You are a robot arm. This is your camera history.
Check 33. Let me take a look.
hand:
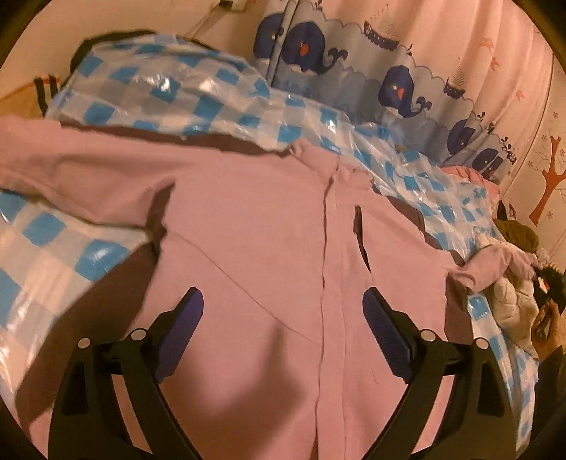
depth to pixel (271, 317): 7.0 in
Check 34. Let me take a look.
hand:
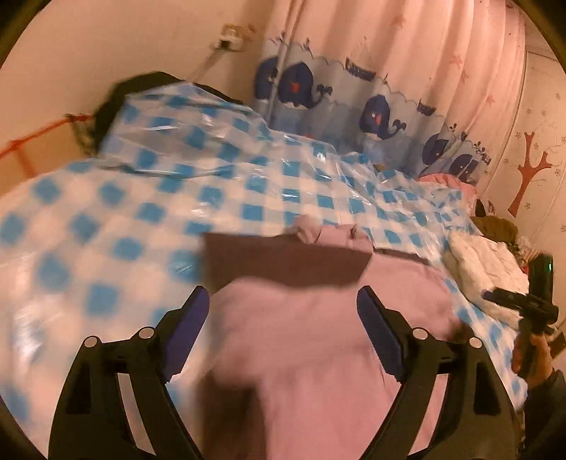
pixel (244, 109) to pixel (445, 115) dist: 41.2 in
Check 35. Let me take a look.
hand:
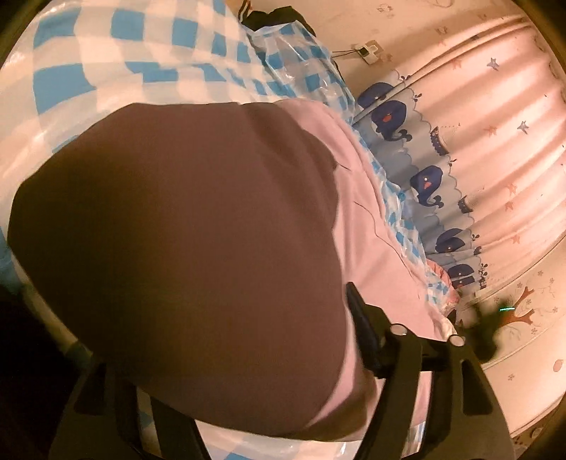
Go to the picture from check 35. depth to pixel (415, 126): 34.4 in
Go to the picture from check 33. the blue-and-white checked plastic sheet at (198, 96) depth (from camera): 15.0 in
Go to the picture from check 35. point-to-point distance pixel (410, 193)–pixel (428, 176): 5.8 in
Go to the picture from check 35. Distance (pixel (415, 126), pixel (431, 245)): 28.0 in
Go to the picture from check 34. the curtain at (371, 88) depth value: 30.8 in
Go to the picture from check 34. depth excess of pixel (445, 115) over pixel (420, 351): 29.1 in
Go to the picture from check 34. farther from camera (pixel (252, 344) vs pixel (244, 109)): pixel (244, 109)
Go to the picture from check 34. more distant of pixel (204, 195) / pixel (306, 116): pixel (306, 116)
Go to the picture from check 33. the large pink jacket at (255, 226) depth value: 9.5 in
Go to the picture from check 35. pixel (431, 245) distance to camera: 43.7 in
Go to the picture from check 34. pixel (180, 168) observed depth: 19.8 in
